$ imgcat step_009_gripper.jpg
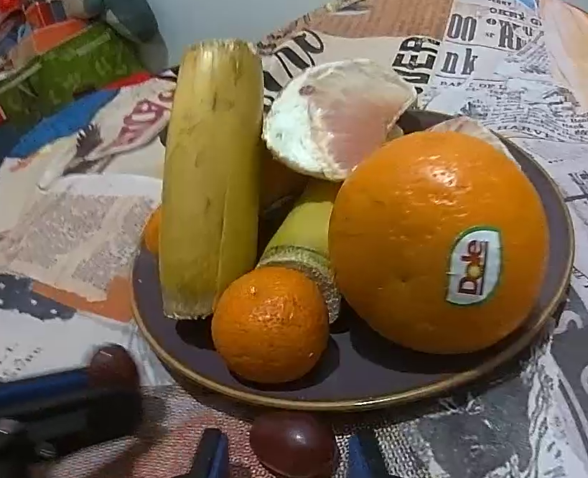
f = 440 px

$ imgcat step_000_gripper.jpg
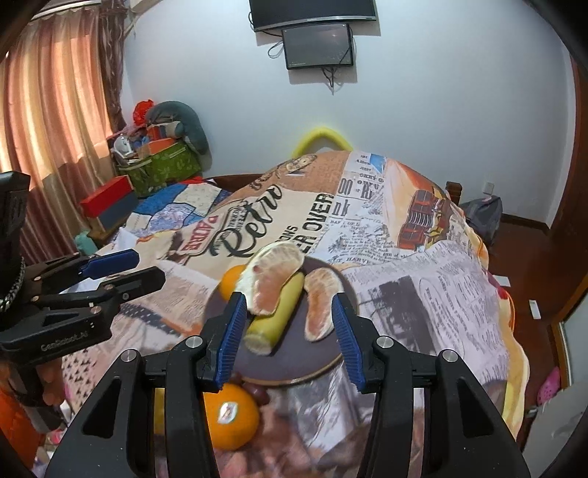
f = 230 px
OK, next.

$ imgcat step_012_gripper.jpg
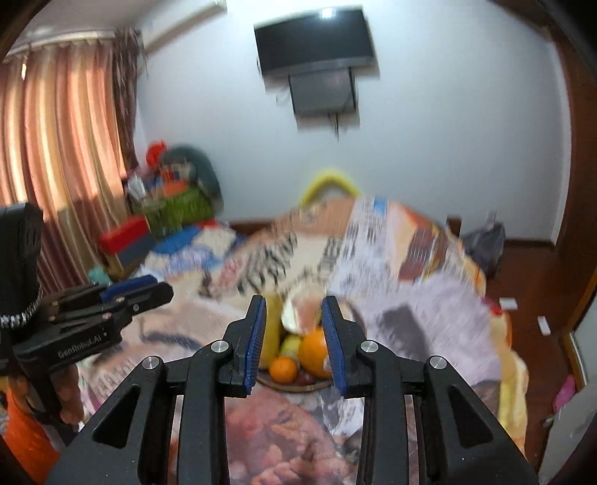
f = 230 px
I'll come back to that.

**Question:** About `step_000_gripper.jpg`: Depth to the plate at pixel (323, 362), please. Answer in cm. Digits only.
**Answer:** 20.7

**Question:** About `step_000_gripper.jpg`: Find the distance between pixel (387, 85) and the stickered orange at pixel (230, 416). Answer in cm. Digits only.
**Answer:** 150.9

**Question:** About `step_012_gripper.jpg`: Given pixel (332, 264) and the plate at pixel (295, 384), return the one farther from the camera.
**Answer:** pixel (332, 264)

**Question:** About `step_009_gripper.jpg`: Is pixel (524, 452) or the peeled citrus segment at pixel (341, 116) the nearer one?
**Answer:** pixel (524, 452)

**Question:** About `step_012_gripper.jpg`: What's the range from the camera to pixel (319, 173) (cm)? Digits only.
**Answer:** 151.7

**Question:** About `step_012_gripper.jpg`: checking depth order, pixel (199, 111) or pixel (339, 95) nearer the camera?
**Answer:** pixel (339, 95)

